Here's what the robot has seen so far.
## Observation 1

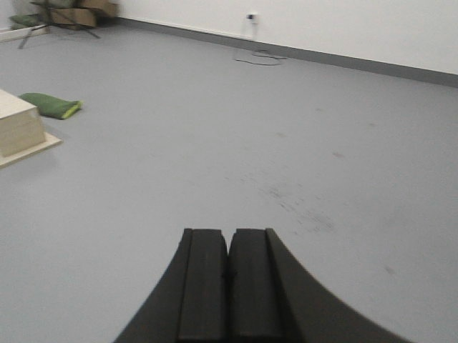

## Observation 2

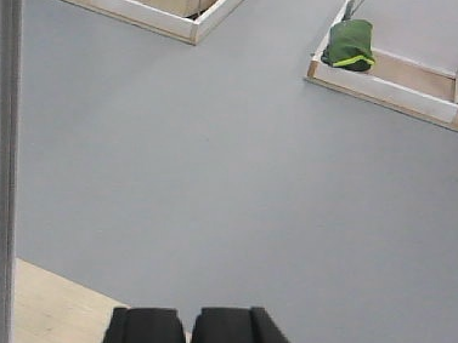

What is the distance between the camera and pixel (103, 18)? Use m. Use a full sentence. The depth of pixel (103, 18) is 2.75 meters.
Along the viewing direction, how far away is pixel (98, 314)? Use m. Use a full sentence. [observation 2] The scene depth at pixel (98, 314) is 1.31 meters.
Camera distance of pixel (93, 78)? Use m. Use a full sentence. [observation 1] In camera coordinates, pixel (93, 78) has a depth of 2.91 meters.
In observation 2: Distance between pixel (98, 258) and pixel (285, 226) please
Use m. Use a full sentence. Measured in 3D, the distance from pixel (98, 258) to pixel (285, 226) is 0.58 meters.
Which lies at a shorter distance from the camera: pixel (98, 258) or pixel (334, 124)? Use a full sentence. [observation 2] Of pixel (98, 258) and pixel (334, 124), the shallower in depth is pixel (98, 258).
